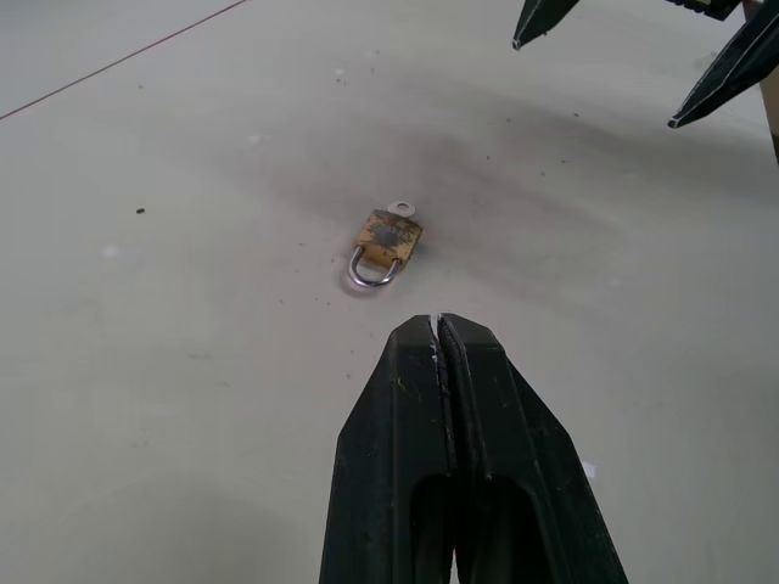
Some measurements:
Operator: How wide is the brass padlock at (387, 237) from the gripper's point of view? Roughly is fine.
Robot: 21 mm
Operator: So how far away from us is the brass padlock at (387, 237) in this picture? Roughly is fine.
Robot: 196 mm
